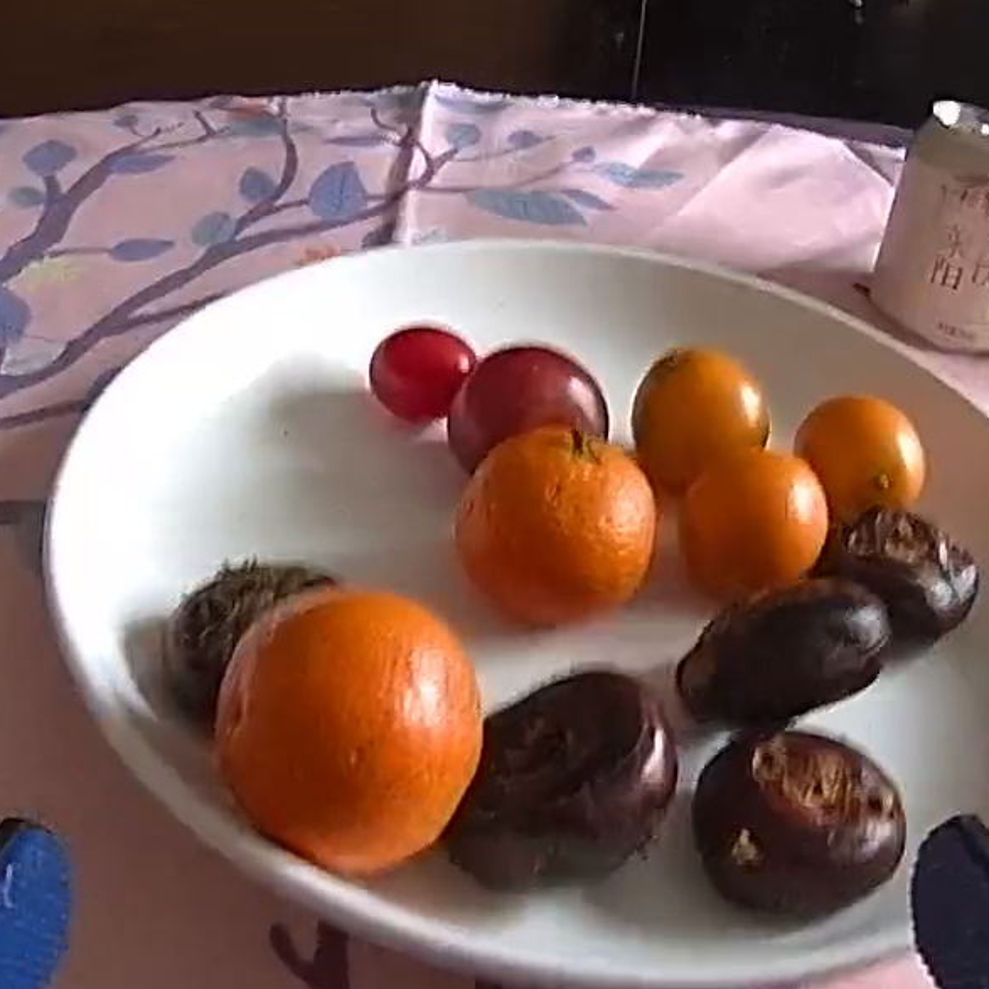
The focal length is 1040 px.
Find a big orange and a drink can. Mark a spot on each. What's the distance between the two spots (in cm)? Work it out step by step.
Big orange: at (346, 727), depth ≈ 15.1 cm
Drink can: at (967, 250), depth ≈ 35.7 cm
Difference in the image plane ≈ 24.8 cm
Depth difference = 35.7 − 15.1 = 20.6 cm
Total distance = √(difference in the image plane² + depth difference²) = √(24.8² + 20.6²) = 32.2 cm
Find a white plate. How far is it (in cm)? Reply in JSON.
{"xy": [201, 428], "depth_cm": 26.5}
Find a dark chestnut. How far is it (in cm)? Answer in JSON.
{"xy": [568, 779], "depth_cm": 16.9}
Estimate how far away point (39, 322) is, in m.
0.335
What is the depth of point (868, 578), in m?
0.232
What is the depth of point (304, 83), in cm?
101.6
